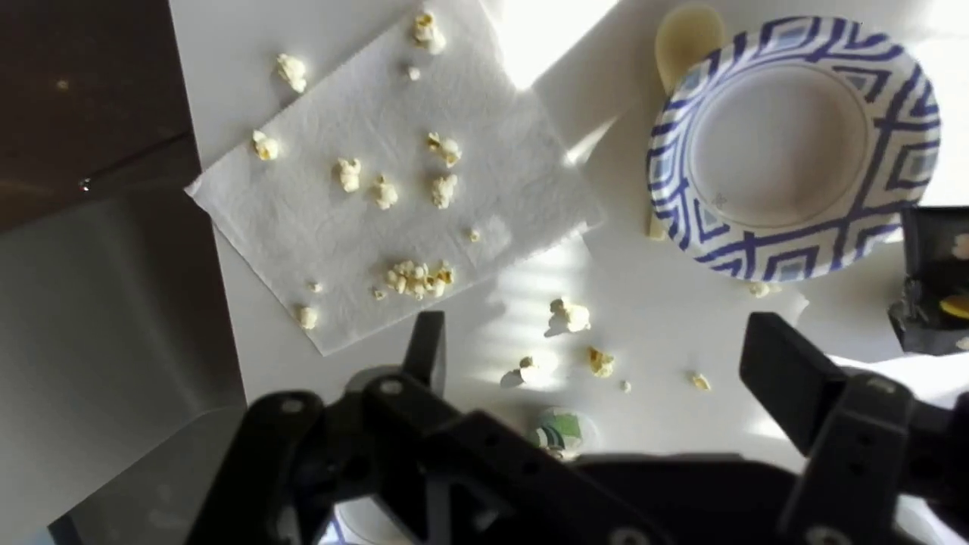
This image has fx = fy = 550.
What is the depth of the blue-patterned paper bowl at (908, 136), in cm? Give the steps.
Real size ≈ 15.0 cm
Opposite edges: (714, 50), (871, 251)
Size in pixels = √((871 − 714)² + (251 − 50)²) = 255 px
Distance from the camera = focal length × real size ÷ size in pixels = 550 × 15.0 ÷ 255 = 32.4 cm
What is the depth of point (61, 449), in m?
0.804
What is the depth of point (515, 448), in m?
0.089
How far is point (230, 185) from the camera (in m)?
0.444
